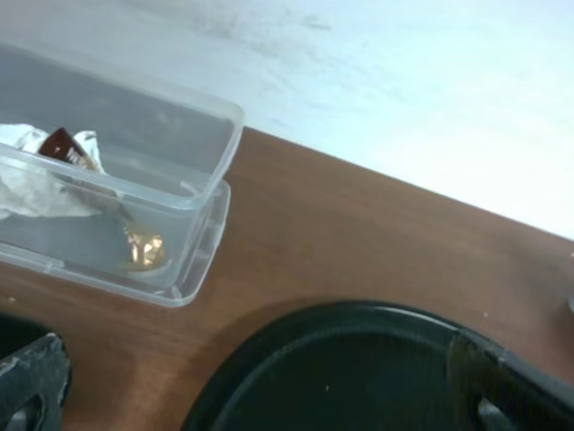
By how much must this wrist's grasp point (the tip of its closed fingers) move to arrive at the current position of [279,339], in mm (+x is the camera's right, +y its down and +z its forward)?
(1, 63, 207)

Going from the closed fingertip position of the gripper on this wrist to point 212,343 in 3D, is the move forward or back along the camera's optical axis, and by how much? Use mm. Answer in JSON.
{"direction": "forward", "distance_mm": 196}

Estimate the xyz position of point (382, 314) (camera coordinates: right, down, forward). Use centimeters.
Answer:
(8.4, 8.8, 35.2)

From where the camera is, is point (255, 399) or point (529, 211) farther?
point (529, 211)

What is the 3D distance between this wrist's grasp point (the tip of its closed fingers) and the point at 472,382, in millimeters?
49

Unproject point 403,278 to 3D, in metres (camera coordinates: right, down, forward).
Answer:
(0.125, 0.067, 0.426)

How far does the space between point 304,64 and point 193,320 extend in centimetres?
40.1

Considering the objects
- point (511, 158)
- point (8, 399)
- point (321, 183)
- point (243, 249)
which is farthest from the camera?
point (511, 158)

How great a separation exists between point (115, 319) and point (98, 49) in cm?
46.6

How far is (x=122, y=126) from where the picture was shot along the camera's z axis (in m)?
0.41

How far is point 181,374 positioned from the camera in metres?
0.26

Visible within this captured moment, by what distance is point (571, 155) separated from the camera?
1.935ft

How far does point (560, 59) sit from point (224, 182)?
460 millimetres

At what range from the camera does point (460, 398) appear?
9.2cm

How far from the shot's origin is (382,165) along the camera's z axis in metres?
0.63

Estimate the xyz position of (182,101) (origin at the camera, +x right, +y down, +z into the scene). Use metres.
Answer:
(-0.105, -0.114, 0.382)

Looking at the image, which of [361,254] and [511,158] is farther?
[511,158]

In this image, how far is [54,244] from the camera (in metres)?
0.30

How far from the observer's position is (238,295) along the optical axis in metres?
0.34

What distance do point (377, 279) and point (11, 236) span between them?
34.0 centimetres

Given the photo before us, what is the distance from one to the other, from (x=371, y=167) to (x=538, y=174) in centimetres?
24.8

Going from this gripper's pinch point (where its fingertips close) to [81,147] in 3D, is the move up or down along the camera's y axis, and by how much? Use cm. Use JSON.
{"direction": "up", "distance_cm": 9.6}

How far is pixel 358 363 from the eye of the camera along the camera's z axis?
0.32m

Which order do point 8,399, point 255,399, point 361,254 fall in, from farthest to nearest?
1. point 361,254
2. point 255,399
3. point 8,399

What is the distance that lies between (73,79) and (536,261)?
617 mm

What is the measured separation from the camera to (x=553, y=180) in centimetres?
61.3

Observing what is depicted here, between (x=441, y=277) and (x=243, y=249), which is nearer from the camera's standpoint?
(x=243, y=249)
